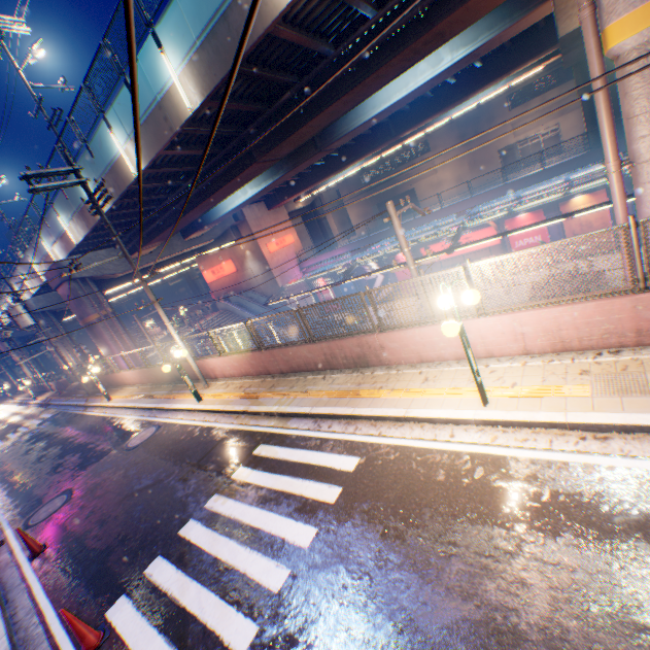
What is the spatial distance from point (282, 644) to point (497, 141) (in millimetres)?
50182

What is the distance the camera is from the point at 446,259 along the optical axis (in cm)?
2969

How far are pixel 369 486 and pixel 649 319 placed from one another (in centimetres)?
551

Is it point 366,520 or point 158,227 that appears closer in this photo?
point 366,520

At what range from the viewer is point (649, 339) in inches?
222

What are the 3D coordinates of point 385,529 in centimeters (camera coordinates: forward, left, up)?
(493, -91, -306)

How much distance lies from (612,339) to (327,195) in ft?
186

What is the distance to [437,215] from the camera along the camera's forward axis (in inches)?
1128

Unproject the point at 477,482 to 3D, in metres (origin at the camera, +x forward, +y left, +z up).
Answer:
(4.99, -2.31, -2.39)

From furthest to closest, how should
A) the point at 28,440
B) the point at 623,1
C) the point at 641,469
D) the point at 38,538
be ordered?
1. the point at 28,440
2. the point at 38,538
3. the point at 623,1
4. the point at 641,469

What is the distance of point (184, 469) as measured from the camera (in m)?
9.09

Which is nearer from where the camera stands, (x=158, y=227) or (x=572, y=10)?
(x=572, y=10)

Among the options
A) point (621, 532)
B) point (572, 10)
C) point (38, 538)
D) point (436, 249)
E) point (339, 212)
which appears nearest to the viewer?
point (621, 532)

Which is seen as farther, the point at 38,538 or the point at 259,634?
the point at 38,538

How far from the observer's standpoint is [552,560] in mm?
3720

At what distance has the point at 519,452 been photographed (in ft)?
16.9

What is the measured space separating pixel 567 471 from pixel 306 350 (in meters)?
7.27

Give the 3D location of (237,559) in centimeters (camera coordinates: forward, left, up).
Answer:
(558, 148, -397)

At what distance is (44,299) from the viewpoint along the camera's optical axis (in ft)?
107

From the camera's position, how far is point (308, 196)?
4098cm

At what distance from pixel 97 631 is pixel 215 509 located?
7.83ft

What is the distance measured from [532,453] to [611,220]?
2597cm

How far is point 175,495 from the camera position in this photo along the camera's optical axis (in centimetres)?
809
